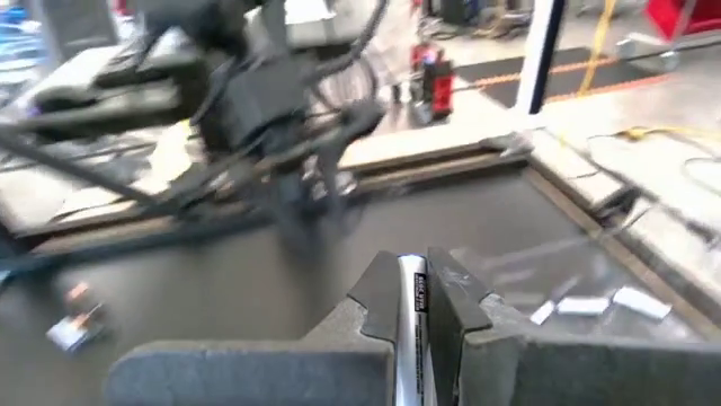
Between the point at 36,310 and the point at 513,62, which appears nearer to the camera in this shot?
the point at 36,310

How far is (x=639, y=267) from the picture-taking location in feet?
1.32

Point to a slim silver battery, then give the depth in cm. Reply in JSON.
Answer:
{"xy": [411, 327], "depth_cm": 8.6}

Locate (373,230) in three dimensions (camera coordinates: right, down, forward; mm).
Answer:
(14, 32, 487)

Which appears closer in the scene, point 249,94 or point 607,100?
point 249,94

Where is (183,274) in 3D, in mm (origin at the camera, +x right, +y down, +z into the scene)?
(-220, 84, 445)

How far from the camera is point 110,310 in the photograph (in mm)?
405

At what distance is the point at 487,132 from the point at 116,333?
0.62 m

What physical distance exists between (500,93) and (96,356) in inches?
119.17

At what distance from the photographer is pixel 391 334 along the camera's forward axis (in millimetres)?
60

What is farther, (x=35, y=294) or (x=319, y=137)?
(x=35, y=294)

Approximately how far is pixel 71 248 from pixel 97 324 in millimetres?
152

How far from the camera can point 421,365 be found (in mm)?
84

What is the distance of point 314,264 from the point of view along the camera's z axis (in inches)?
17.48

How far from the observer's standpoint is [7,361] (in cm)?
36.5

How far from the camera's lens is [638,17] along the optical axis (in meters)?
3.84

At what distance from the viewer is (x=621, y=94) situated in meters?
2.59

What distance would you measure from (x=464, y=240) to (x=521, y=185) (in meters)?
0.16
